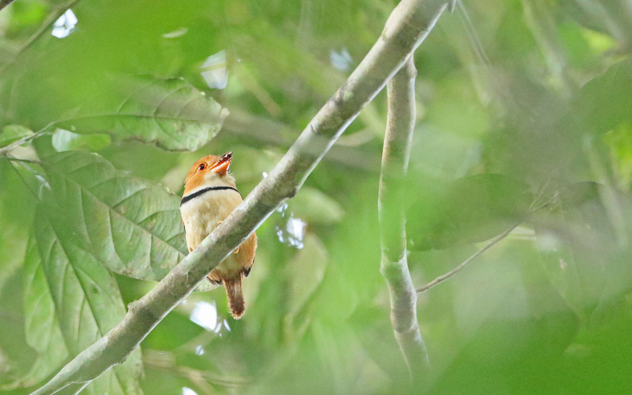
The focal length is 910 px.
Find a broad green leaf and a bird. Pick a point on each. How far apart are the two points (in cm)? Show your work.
Broad green leaf: pixel (72, 302), depth: about 95.3 cm
Bird: pixel (209, 214), depth: about 104.2 cm
Gap in the image plane: about 16.0 cm
Depth gap = 104.2 - 95.3 = 8.9 cm
Total distance = sqrt(gap in the image plane^2 + depth gap^2) = sqrt(16.0^2 + 8.9^2) = 18.3 cm
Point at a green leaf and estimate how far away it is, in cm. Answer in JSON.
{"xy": [150, 113], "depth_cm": 93.2}
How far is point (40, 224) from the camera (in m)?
0.942
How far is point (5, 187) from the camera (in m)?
0.968
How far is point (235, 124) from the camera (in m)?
1.194
